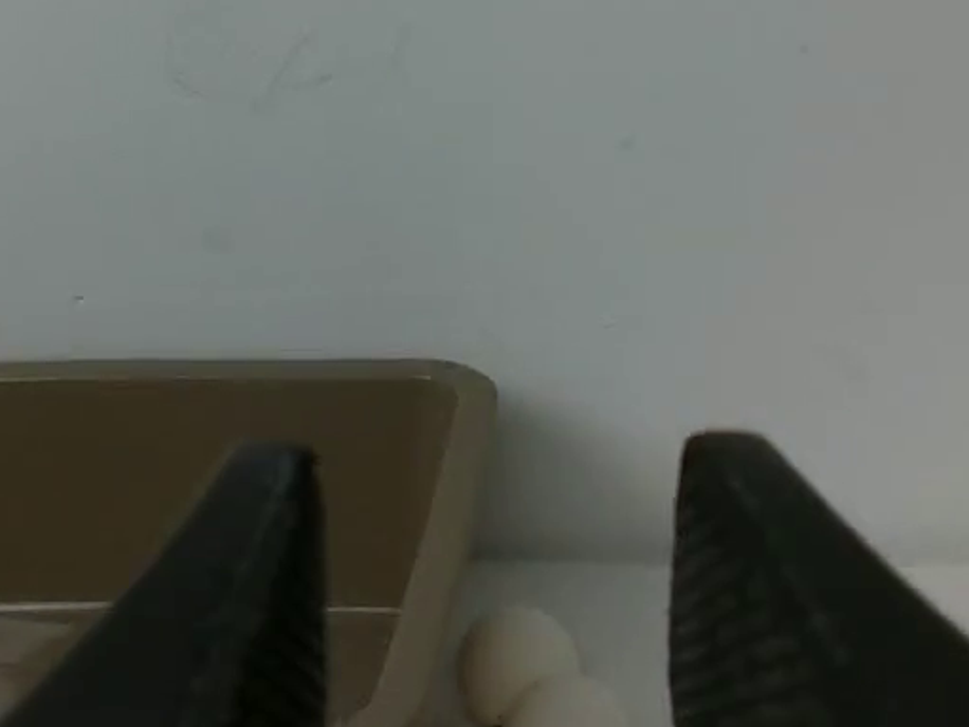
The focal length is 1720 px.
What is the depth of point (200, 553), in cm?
9.8
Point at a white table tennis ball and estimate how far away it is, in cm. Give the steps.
Pixel: (516, 650)
Opposite edges: (462, 691), (558, 623)
Size in pixels = √((558 - 462)² + (691 - 623)²) = 118 px
Physical size ≈ 3.8 cm
Distance = focal length × physical size / size in pixels = 1720 × 3.8 / 118 = 55.4 cm
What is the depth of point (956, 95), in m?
0.59
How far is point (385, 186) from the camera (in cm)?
62.8
